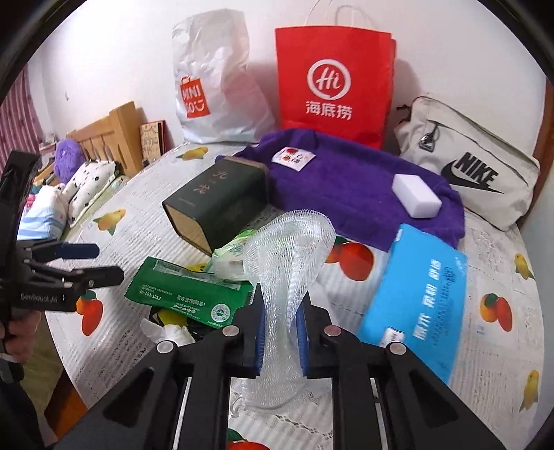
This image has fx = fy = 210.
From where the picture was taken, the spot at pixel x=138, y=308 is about 19 cm away.
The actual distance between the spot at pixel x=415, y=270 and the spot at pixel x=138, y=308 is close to 28 cm.
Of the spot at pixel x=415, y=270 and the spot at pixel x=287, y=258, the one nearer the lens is the spot at pixel x=287, y=258.
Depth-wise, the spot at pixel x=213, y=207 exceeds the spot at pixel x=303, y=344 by 14 cm.
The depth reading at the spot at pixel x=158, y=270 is 19 cm.
